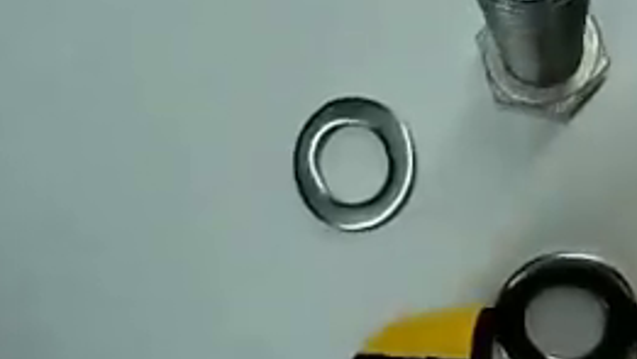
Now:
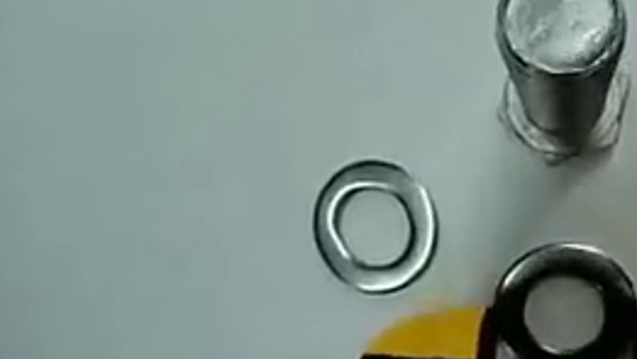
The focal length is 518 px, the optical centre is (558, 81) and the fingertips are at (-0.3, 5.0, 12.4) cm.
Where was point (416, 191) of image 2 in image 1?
[395, 125]
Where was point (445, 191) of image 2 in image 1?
[423, 133]
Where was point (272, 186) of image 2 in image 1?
[253, 135]
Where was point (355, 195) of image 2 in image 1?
[336, 132]
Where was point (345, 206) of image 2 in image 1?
[325, 143]
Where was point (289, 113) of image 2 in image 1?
[274, 55]
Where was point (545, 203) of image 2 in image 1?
[524, 156]
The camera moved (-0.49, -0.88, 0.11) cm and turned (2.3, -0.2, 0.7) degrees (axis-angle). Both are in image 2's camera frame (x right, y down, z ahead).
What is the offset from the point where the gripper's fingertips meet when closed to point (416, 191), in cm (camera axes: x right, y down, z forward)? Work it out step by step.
In image 1: (395, 125)
Lens distortion: too large to triangulate
Estimated depth ≈ 13.3 cm
Right of the camera ≈ -3.8 cm
Down from the camera ≈ 2.9 cm
Offset = (right, down, depth) - fingertips = (-3.8, 2.9, 13.3) - (-0.3, 5.0, 12.4) = (-3.5, -2.1, 0.9) cm
Would closing now pinch that exact spot? no
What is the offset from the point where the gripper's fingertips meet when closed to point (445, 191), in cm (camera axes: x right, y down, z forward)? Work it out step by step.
In image 1: (423, 133)
Lens distortion: too large to triangulate
Estimated depth ≈ 13.3 cm
Right of the camera = (x - centre x) · depth / focal length = (445 - 558) · 13.3 / 518 = -2.9 cm
Down from the camera = (y - centre y) · depth / focal length = (191 - 81) · 13.3 / 518 = 2.8 cm
Offset = (right, down, depth) - fingertips = (-2.9, 2.8, 13.3) - (-0.3, 5.0, 12.4) = (-2.6, -2.2, 0.9) cm
Would closing now pinch that exact spot? no
